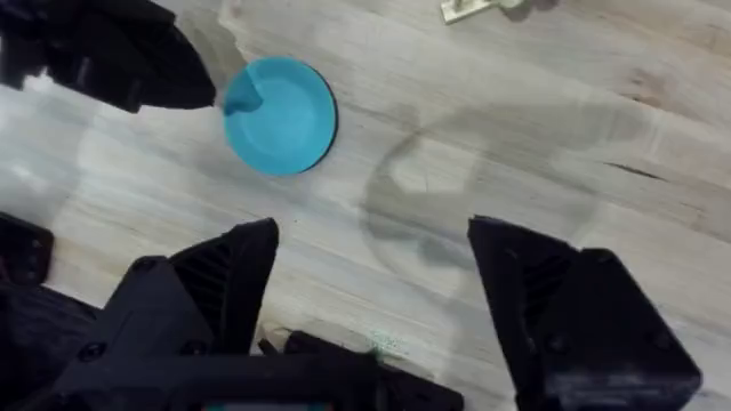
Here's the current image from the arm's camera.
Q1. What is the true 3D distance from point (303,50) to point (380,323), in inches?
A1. About 11.4 inches.

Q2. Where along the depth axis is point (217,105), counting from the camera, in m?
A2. Estimated at 0.427 metres.

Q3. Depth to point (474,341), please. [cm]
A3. I'd say 43.5 centimetres.

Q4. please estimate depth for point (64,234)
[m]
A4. It's about 0.480 metres away.

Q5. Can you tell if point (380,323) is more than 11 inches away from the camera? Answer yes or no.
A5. Yes

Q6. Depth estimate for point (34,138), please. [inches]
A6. Maybe 18.2 inches.

